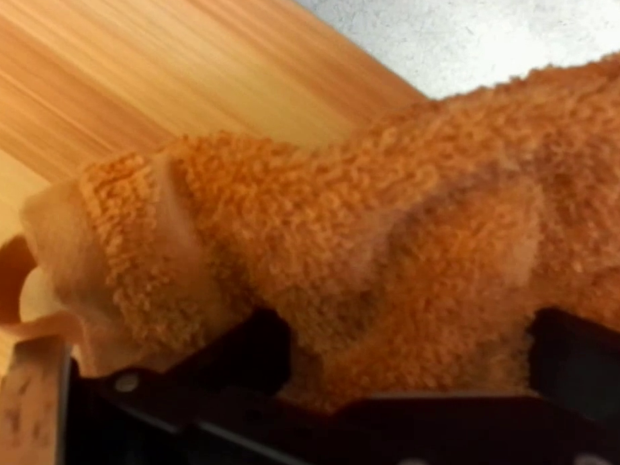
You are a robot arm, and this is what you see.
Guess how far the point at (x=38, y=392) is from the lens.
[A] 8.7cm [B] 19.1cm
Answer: [A] 8.7cm
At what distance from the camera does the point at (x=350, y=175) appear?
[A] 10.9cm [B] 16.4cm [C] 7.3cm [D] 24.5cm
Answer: [A] 10.9cm
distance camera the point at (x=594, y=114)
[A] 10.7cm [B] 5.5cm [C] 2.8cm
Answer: [A] 10.7cm
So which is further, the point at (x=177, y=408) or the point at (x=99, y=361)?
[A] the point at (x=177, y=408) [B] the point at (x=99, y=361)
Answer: [B] the point at (x=99, y=361)
